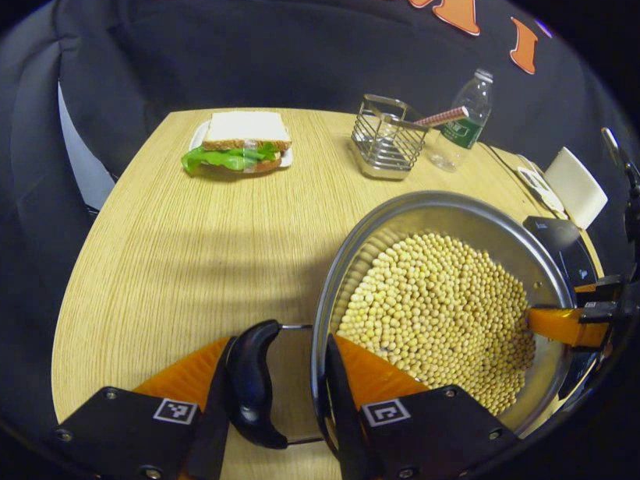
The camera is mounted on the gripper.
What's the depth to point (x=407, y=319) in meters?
0.190 m

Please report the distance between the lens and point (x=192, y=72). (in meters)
0.347 m

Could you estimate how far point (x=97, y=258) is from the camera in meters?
0.174 m

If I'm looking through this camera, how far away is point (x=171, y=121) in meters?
0.361 m

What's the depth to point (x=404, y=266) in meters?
0.212 m

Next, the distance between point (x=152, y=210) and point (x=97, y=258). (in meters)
0.088 m

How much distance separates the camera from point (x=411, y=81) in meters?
0.434 m

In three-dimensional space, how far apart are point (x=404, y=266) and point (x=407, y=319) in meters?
0.052 m

